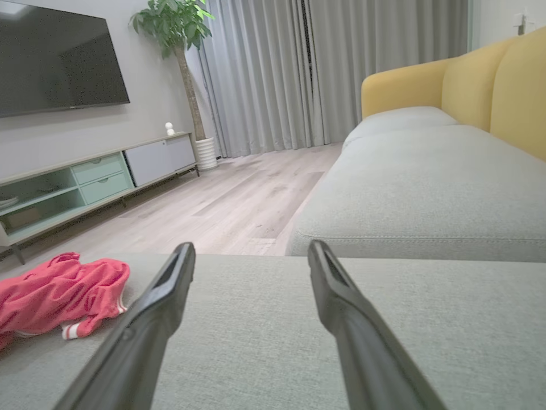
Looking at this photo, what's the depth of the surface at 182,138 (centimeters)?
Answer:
Roughly 287.0cm.
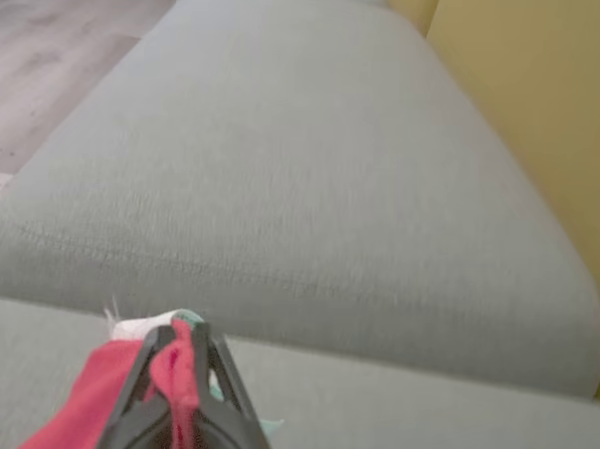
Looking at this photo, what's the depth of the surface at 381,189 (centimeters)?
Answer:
Roughly 49.8cm.
